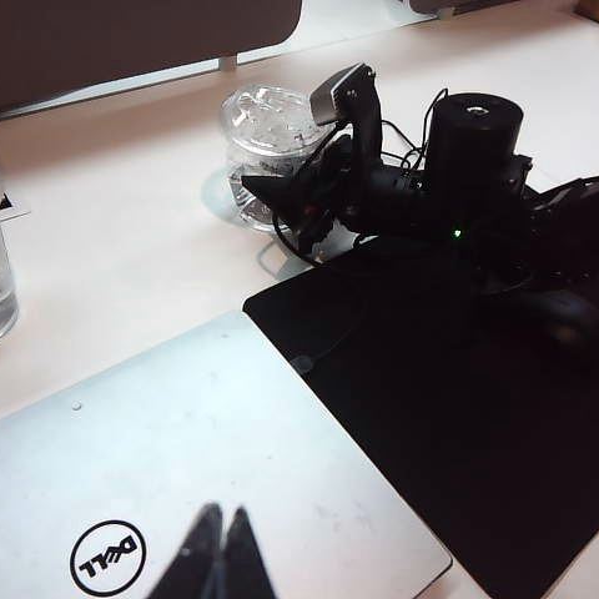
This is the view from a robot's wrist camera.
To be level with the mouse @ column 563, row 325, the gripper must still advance 32 centimetres.
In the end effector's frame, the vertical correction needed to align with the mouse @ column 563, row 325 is 16 centimetres down.
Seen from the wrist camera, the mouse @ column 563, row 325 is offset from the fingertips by 23 centimetres right.
